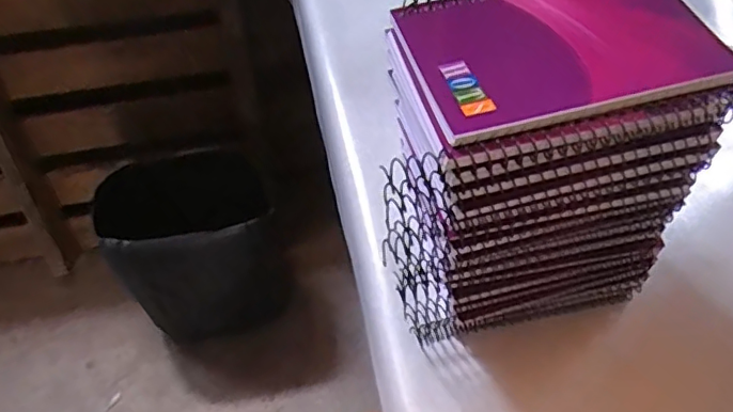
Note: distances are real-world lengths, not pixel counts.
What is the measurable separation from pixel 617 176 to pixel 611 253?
0.084 m

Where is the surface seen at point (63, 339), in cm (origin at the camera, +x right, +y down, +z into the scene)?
(-60.5, 26.8, 118.9)

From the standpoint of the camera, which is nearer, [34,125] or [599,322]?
[599,322]

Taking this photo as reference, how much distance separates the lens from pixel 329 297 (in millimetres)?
1193

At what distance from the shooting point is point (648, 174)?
0.891 ft

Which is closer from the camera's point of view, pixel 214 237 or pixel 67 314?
pixel 214 237

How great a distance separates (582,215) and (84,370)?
1.132m

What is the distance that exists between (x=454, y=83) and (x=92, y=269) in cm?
118.9

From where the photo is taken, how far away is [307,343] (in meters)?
1.192

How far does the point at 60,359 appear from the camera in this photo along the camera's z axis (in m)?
1.166

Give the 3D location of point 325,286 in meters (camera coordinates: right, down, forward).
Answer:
(-0.082, 0.161, 1.188)

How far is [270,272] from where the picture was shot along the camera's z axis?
1.155 meters

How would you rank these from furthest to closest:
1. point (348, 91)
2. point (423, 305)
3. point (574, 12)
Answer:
point (348, 91) → point (423, 305) → point (574, 12)

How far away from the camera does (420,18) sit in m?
0.260

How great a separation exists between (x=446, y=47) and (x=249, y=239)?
90.5 centimetres

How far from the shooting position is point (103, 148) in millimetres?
1200

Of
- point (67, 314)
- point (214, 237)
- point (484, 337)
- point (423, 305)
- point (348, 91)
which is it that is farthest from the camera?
point (67, 314)

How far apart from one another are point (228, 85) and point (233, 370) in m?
0.575

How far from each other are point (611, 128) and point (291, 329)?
1025mm

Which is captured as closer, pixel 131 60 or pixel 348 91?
pixel 348 91

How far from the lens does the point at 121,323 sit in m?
1.176

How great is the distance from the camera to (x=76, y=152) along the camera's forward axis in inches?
46.73

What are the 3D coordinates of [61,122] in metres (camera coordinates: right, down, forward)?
(-0.582, -0.160, 1.136)
